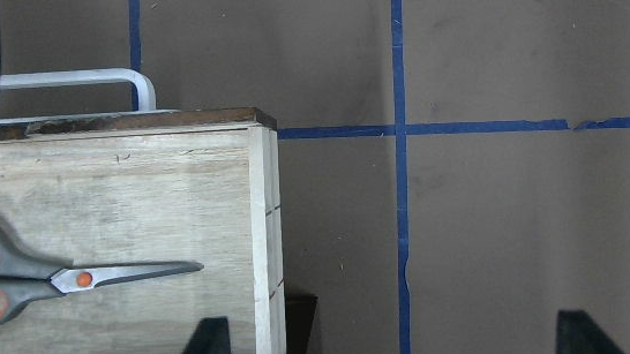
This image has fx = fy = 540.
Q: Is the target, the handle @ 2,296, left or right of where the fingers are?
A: That's left.
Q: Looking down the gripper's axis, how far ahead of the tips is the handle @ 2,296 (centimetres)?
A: The handle @ 2,296 is 20.0 centimetres ahead.
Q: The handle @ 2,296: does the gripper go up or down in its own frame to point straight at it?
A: Go down.
